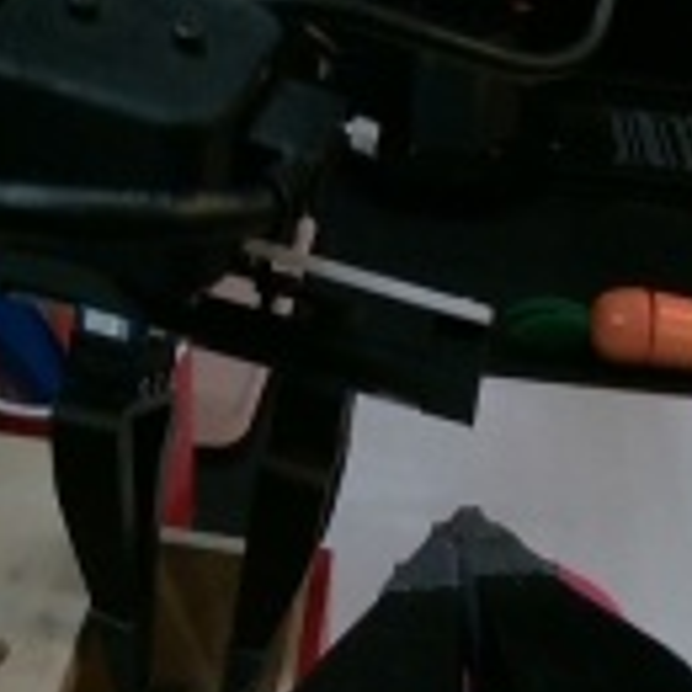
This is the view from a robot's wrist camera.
Q1. Looking at this photo, is the spot at (87, 545) or the spot at (103, 157) farther from where the picture was taken?
A1. the spot at (87, 545)

Q2. From this vantage point, how far off is the spot at (561, 556)? No need to be exact.
A2. 40 cm

Q3. If I'm looking through this camera, how far away is the spot at (98, 71)? No need to be exact.
A3. 16 cm

Q4. Does the spot at (455, 247) sit beyond the 30 cm mark from the camera?
A4. yes

Q5. Need depth of the spot at (487, 662) from the camera. No need to be exact.
A5. 10 cm

Q6. Give me the range from the camera to the spot at (247, 625). No need to be exact.
A6. 24 cm

Q7. Roughly how far is the spot at (98, 71) from the spot at (561, 556) in the actual scene? No need to be exact.
A7. 31 cm

